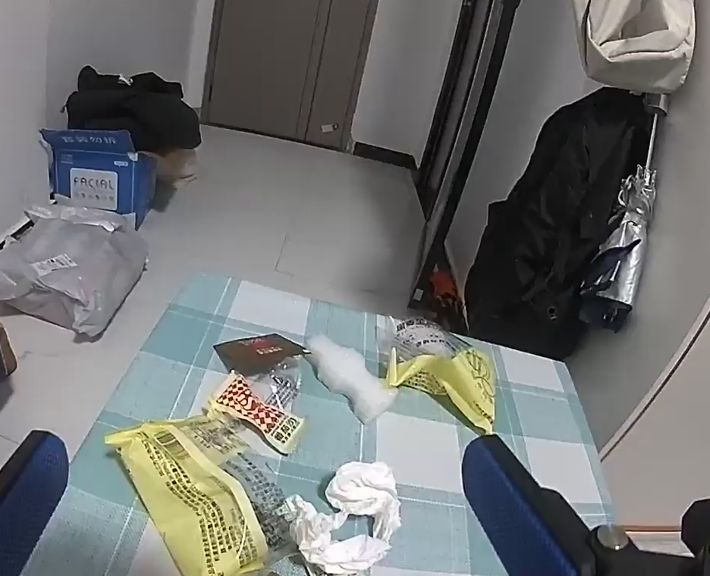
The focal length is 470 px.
The z-distance from the camera to the point at x=199, y=320 is 41.5 cm.
Looking through the camera, the point at x=401, y=386 is about 41.8 cm away.
The range from the camera to the point at x=648, y=177 is 54.9 cm.
